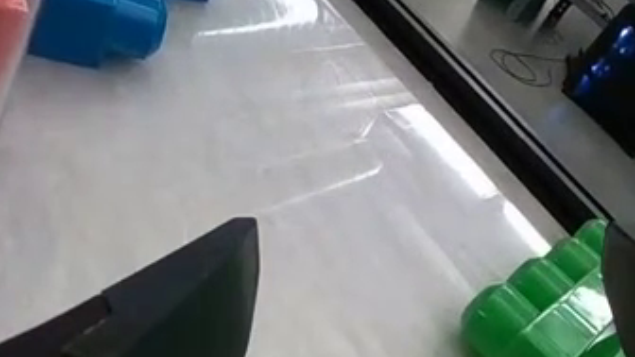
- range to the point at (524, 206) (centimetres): 31.8
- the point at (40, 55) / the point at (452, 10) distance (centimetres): 277.3
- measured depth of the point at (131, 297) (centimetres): 7.5
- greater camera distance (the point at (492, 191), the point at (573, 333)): point at (492, 191)
